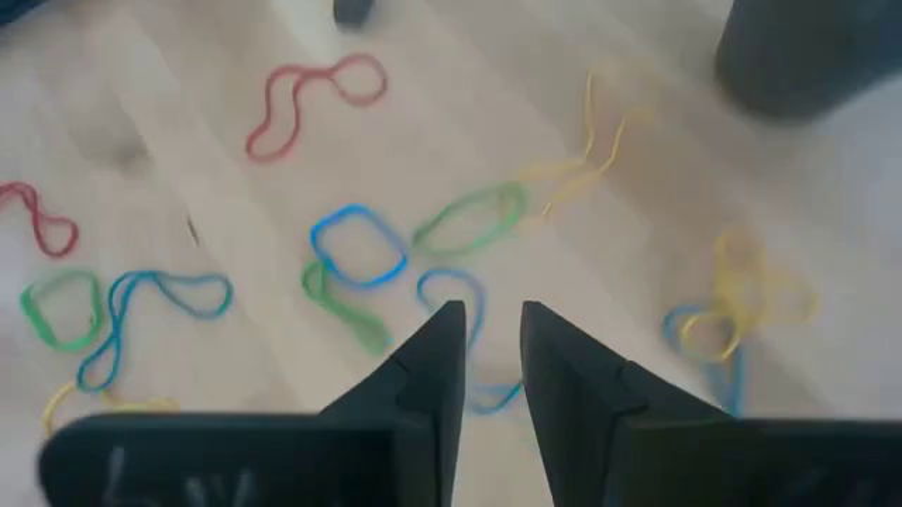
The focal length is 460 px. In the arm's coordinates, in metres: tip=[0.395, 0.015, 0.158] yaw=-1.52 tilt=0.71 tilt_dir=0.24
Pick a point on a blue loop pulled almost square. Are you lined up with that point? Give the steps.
Blue loop pulled almost square: pixel (340, 216)
Spot straight below the gripper: (513, 376)
Offset right in the image ≈ -0.111 m
Offset up in the image ≈ 0.106 m
Image right, in the arm's axes = (cos(yaw), sin(yaw)) = (cos(-1.52), sin(-1.52)) = (0.051, -0.999)
Image up, in the arm's axes = (-sin(yaw), cos(yaw)) = (0.999, 0.051)
Move = offset right · image right + offset up · image up = -0.111 · (0.051, -0.999) + 0.106 · (0.999, 0.051) = (0.100, 0.116) m
Goal = tip + move = (0.395, 0.015) + (0.100, 0.116) = (0.495, 0.131) m
Distance to move = √(0.100² + 0.116²) = 0.153 m
Lined up (within 0.02 m)? 0.153 ≥ 0.02, so no
